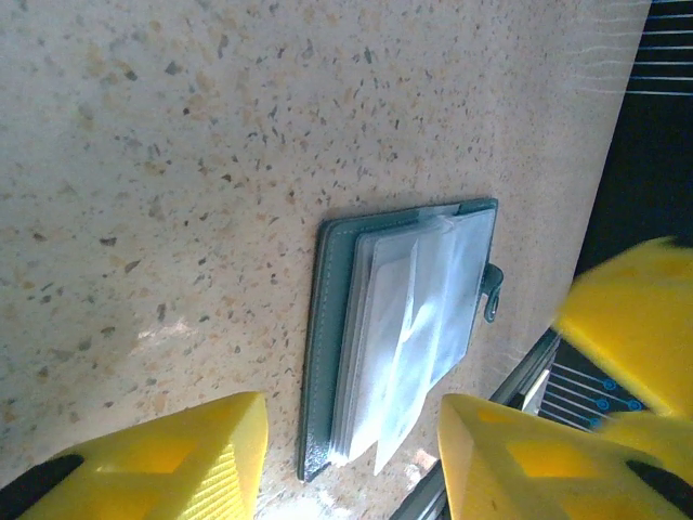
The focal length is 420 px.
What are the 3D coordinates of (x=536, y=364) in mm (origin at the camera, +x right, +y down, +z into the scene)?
(260, 144, 573)

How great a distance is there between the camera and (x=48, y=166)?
0.241ft

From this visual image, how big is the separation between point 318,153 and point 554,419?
75.4 cm

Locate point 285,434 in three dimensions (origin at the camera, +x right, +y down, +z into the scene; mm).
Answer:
(-22, 63, 152)

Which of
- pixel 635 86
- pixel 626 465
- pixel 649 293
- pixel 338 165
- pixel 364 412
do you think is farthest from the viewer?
pixel 635 86

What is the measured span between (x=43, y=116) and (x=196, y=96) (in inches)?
1.18

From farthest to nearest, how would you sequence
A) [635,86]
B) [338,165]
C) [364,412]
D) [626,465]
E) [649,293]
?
1. [635,86]
2. [364,412]
3. [338,165]
4. [649,293]
5. [626,465]

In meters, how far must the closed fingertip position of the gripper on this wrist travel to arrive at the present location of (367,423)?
0.081

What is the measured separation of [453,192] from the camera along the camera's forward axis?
210 mm

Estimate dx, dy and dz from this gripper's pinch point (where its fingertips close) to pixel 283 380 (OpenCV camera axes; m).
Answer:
(-0.023, 0.007, 0.050)

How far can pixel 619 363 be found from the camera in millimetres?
122

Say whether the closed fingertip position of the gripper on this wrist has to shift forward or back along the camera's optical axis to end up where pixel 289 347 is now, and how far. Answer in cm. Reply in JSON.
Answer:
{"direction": "forward", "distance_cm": 4.8}

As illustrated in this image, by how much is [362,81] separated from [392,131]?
0.026m

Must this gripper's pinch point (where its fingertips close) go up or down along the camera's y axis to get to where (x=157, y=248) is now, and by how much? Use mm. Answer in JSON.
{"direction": "up", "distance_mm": 37}

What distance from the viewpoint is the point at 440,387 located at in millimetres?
276

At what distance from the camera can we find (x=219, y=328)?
115 mm

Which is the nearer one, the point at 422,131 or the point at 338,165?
the point at 338,165

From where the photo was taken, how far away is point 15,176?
0.070 m

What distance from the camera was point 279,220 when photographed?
12.1 centimetres

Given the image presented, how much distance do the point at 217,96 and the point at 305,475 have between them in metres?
0.139

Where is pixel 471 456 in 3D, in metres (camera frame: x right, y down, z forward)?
(0.021, 0.033, 0.071)

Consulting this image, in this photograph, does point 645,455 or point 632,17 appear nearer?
point 645,455

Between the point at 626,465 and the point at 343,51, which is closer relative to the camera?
the point at 626,465

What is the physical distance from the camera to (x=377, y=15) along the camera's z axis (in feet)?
0.427

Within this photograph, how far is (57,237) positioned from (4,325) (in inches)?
0.70

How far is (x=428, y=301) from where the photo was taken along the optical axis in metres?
0.180

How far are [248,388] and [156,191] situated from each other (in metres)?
0.069
